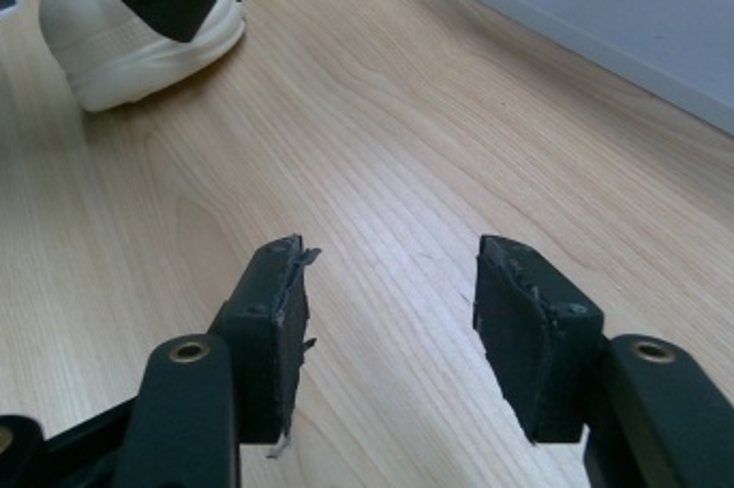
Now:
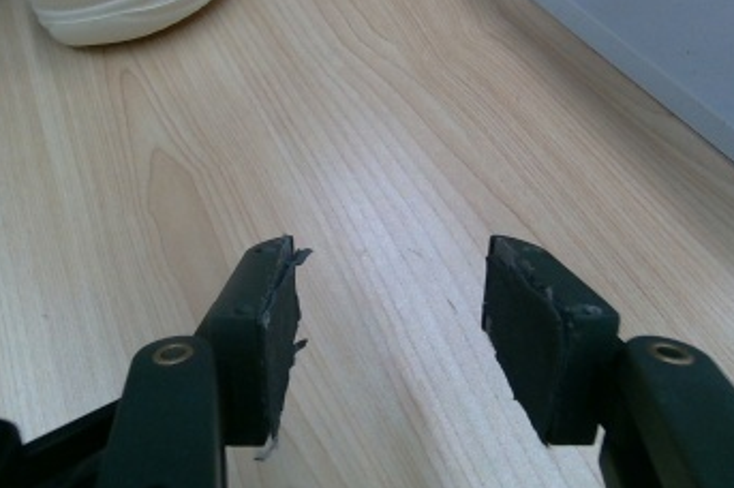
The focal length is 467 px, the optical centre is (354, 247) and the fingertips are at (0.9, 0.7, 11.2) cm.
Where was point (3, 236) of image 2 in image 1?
[55, 292]
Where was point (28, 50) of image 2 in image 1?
[63, 130]
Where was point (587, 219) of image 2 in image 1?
[584, 202]
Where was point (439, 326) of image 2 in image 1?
[456, 319]
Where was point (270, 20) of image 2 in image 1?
[269, 71]
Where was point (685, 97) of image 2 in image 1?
[662, 77]
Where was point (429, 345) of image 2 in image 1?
[448, 339]
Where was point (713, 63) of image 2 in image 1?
[684, 43]
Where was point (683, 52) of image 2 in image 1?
[653, 38]
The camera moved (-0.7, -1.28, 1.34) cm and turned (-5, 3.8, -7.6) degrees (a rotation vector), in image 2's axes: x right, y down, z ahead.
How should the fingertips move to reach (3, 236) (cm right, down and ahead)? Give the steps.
Same point in image 1: (55, 292)
Lens distortion: small
Without the rotation = (55, 292) rotated by (5, -3.8, 7.6) degrees = (9, 209)
Disparity in y = 209 - 236 = -27 px
Pixels from centre = 209 - 247 = -38 px
Depth = (focal length * move down - pixels from centre * move ahead) / disparity = (467 * (-1.28) - (-38) * 1.34) / (-27) = (-597.76 - (-50.92)) / (-27) = -546.84 / (-27) = 20.3 cm
Right of the camera = (x - centre x) * depth / focal length = (3 - 354) * 20.3 / 467 = -15.3 cm
Down from the camera = (y - centre y) * depth / focal length = (236 - 247) * 20.3 / 467 = -0.5 cm
From the fingertips = (right, down, depth) - fingertips = (-15.3, -0.5, 20.3) - (0.9, 0.7, 11.2) = (-16.2, -1.2, 9.1) cm
Would closing now pinch that exact spot? no
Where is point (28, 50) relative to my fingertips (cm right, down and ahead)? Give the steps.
Same point in image 1: (63, 130)
Lens distortion: small, but there's too little parallax to triangulate reliably
Depth by eye ≈ 25.2 cm
Right of the camera ≈ -17.8 cm
Down from the camera ≈ -10.8 cm
From the fingertips = (right, down, depth) - fingertips = (-17.8, -10.8, 25.2) - (0.9, 0.7, 11.2) = (-18.7, -11.5, 14.0) cm
Would closing now pinch that exact spot? no
